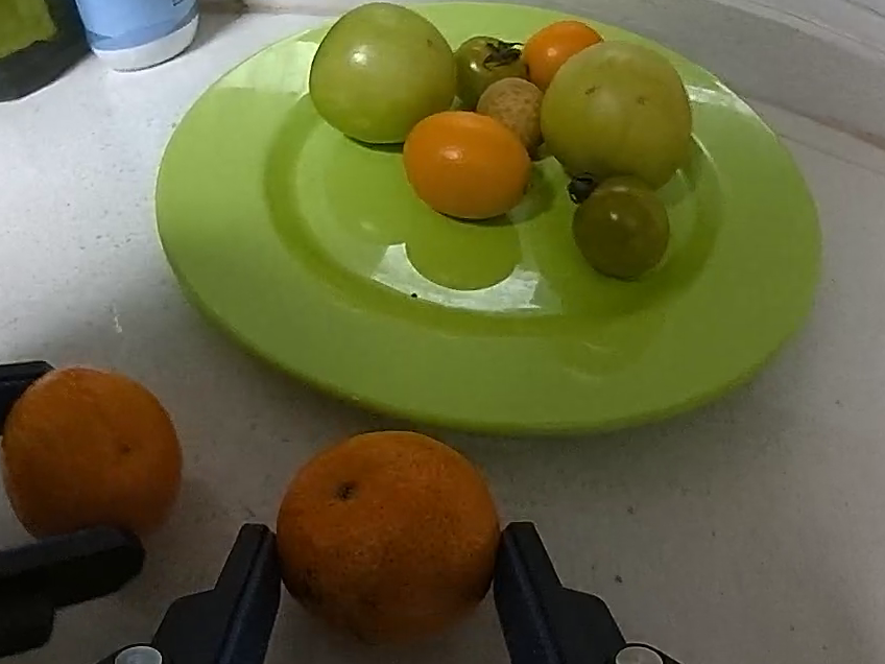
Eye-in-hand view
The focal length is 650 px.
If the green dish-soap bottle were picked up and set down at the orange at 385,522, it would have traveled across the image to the right.
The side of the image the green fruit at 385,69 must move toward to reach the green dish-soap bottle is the left.
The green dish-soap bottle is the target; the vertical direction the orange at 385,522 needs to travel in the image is up.
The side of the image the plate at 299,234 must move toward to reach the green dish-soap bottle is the left.
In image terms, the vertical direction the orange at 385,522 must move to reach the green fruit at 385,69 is up.
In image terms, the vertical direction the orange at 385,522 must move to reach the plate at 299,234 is up.
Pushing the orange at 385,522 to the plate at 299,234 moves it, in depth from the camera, farther
